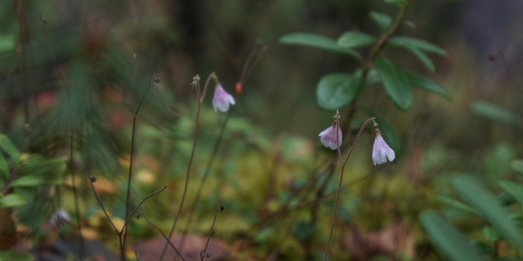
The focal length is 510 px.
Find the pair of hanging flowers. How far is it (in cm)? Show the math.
Location: (377, 148)
Edges: (320, 132), (395, 154)
Span in the image = sqrt((395 - 320)^2 + (154 - 132)^2) = 78 px
Real span ≈ 2.0 cm
Depth = focal length * real span / span in the image = 510 * 2.0 / 78 = 13.1 cm
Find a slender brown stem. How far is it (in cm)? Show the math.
Location: (138, 206)
Edges: (118, 233), (165, 185)
Span in the image = sqrt((165 - 118)^2 + (233 - 185)^2) = 67 px
Real span ≈ 1.7 cm
Depth = focal length * real span / span in the image = 510 * 1.7 / 67 = 12.9 cm
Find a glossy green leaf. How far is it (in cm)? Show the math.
Location: (317, 43)
Edges: (283, 36), (360, 55)
Span in the image = sqrt((360 - 283)^2 + (55 - 36)^2) = 79 px
Real span ≈ 2.8 cm
Depth = focal length * real span / span in the image = 510 * 2.8 / 79 = 18.1 cm
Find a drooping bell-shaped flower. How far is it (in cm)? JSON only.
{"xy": [381, 150], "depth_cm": 13.1}
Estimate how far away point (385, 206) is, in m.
0.228
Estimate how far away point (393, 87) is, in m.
0.165
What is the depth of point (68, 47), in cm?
20.6
